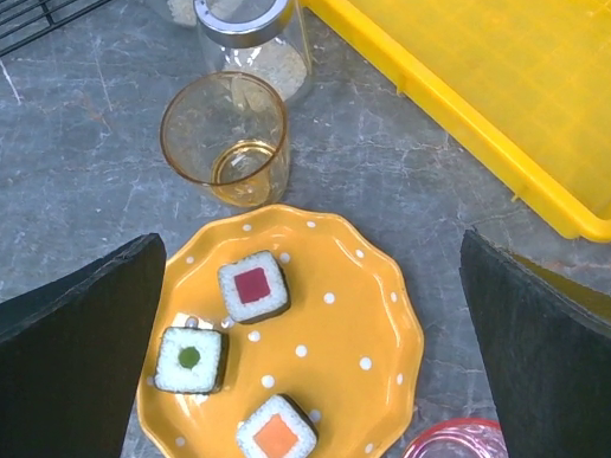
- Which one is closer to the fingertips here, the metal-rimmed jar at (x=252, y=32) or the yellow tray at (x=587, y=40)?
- Looks like the metal-rimmed jar.
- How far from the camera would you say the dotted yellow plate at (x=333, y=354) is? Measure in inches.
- 13.8 inches.
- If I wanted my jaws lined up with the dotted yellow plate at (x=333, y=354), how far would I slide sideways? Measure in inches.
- Estimate: 0.6 inches right.
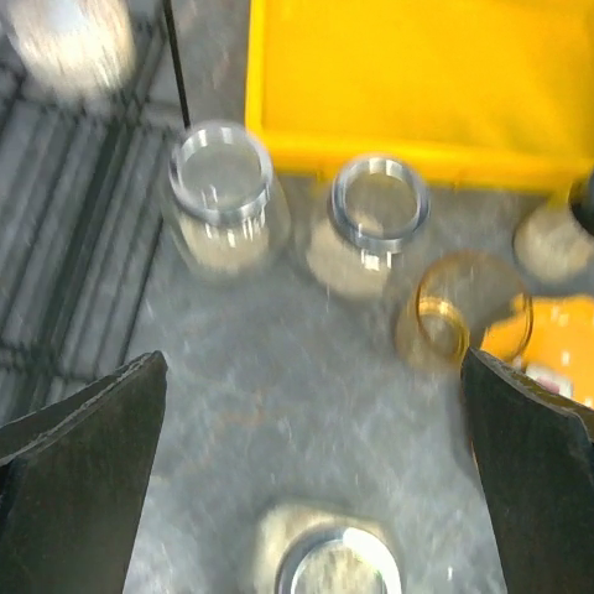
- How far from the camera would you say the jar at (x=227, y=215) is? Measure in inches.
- 13.3 inches.
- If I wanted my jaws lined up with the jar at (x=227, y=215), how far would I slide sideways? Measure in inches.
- Estimate: 2.2 inches left.
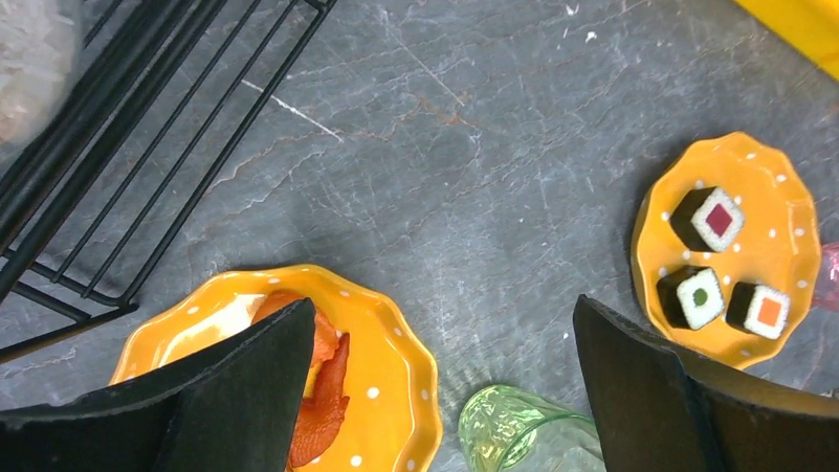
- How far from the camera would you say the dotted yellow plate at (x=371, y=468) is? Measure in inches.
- 11.8 inches.
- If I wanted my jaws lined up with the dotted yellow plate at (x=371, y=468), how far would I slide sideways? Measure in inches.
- Estimate: 2.0 inches left.
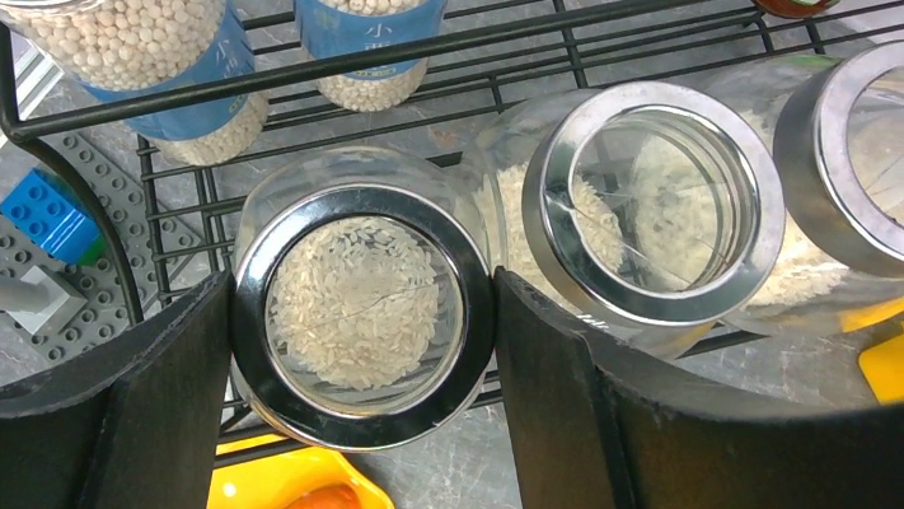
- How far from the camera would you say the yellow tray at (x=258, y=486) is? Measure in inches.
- 13.9 inches.
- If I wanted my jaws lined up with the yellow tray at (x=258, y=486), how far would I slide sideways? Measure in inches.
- Estimate: 2.8 inches left.
